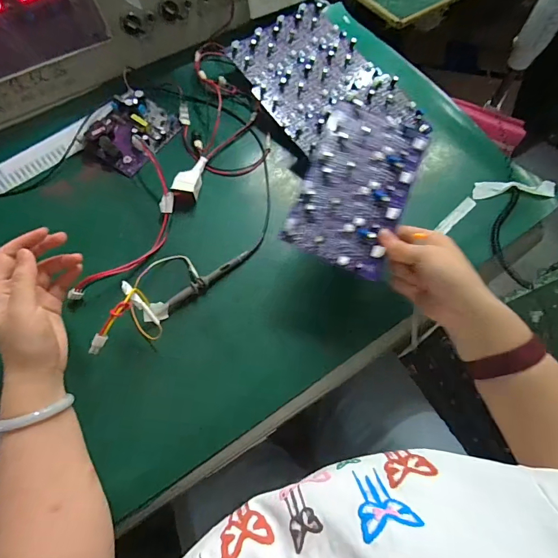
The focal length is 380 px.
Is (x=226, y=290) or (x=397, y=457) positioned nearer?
(x=397, y=457)

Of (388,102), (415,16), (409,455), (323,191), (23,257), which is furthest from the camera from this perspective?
(415,16)

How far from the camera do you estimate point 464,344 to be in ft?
1.16

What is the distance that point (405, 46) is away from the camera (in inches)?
47.91

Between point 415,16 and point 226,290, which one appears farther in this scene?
point 415,16

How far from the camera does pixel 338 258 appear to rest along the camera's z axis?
0.40 metres

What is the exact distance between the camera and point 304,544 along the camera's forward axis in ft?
0.87

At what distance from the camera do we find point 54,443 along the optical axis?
0.34m

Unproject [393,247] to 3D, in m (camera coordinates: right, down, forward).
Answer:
(0.117, -0.032, 0.384)

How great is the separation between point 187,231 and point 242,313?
137mm

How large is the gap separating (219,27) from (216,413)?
0.58 meters

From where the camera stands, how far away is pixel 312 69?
566 millimetres

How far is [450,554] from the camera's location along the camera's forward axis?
0.693ft

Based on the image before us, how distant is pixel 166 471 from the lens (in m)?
0.40

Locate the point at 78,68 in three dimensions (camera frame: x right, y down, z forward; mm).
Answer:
(-287, -300, 537)

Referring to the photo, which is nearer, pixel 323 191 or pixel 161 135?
pixel 323 191

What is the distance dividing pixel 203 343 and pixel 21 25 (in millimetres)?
467

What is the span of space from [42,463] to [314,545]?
24.0 centimetres

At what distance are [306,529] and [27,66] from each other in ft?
2.09

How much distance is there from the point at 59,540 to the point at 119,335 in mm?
193

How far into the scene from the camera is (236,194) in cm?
52.5

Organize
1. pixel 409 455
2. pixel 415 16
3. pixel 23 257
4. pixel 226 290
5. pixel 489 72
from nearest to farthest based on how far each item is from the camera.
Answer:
pixel 409 455, pixel 23 257, pixel 226 290, pixel 415 16, pixel 489 72

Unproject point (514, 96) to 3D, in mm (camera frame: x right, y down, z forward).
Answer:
(752, -582, 1203)
